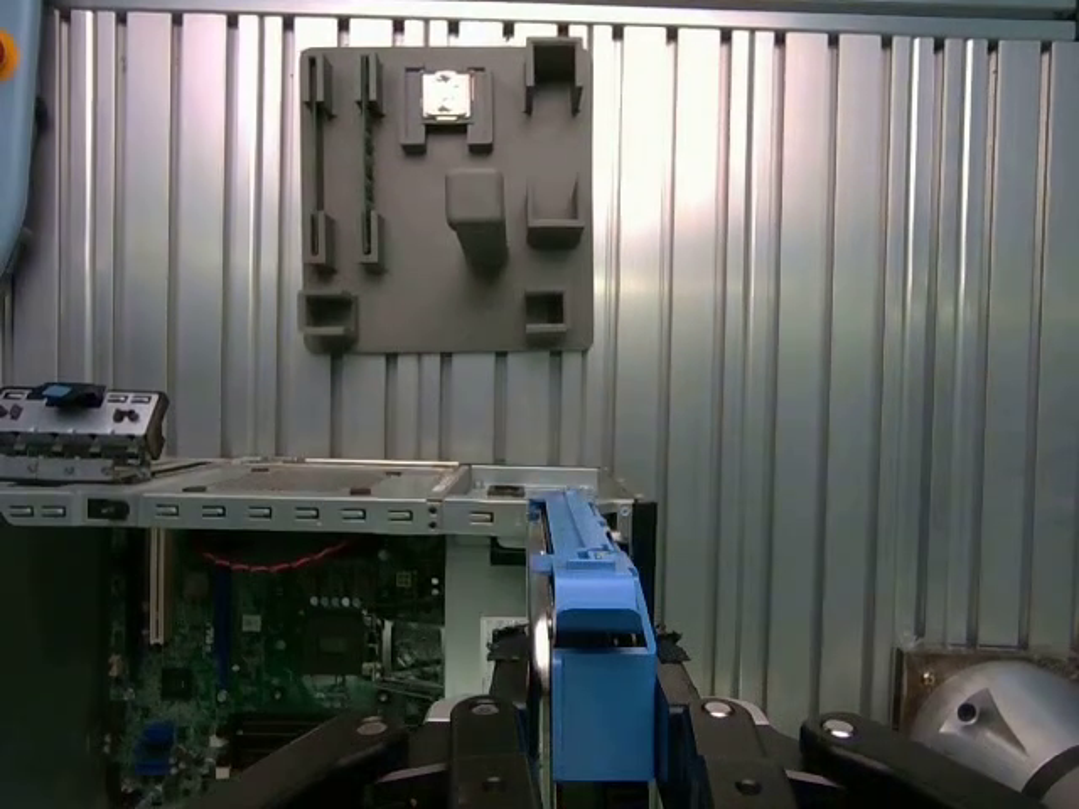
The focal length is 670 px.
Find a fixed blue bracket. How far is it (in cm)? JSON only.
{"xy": [604, 664], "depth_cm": 13.1}
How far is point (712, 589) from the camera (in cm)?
49.2
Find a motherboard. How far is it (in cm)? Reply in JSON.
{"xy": [245, 632], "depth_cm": 46.9}
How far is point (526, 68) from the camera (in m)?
0.451
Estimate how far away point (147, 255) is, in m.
0.480
